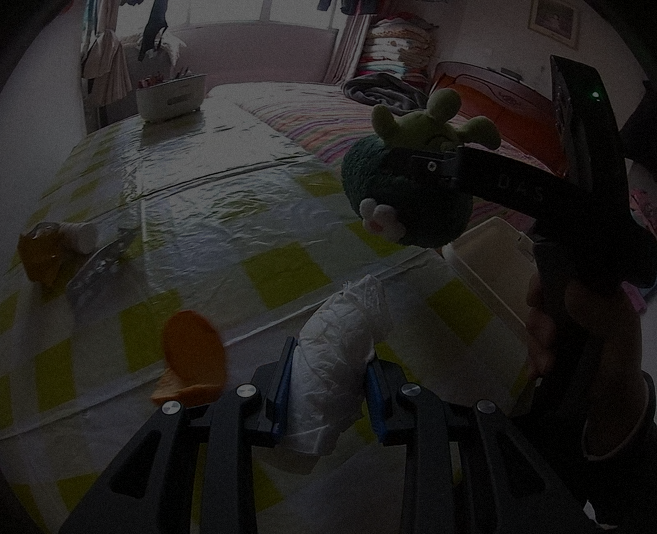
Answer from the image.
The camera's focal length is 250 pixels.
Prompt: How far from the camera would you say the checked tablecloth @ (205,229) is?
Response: 0.217 m

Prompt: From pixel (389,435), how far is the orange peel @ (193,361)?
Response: 0.099 m

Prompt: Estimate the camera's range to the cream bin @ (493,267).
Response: 0.285 m

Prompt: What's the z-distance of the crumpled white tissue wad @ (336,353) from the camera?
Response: 0.094 m

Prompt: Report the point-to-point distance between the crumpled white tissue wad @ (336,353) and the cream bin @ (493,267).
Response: 0.293 m

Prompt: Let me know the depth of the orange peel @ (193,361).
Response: 0.110 m

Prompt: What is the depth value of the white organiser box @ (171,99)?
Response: 0.435 m

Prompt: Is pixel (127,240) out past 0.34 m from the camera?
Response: no

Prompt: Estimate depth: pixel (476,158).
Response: 0.079 m

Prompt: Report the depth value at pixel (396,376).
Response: 0.086 m

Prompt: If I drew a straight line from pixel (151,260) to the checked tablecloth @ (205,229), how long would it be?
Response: 0.060 m

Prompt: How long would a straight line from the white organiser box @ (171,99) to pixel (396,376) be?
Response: 0.755 m

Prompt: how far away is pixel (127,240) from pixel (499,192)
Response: 0.268 m

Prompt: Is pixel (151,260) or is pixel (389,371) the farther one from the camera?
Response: pixel (151,260)

